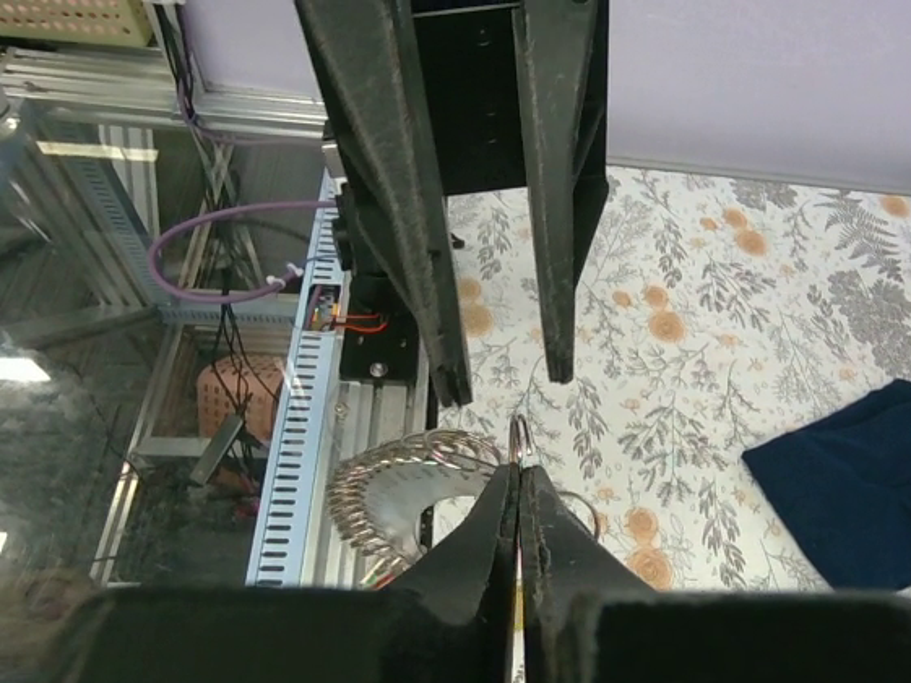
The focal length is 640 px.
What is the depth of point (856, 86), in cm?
77.0
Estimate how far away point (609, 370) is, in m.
0.62
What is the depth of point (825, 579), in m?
0.54
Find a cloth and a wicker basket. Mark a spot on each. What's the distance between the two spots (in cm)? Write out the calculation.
Cloth: at (879, 487), depth ≈ 55.5 cm
Wicker basket: at (215, 404), depth ≈ 55.1 cm
Offset across the image ≈ 58.6 cm
Depth offset = 55.5 - 55.1 = 0.4 cm
Distance = √(offset across the image² + depth offset²) = √(58.6² + 0.4²) = 58.6 cm
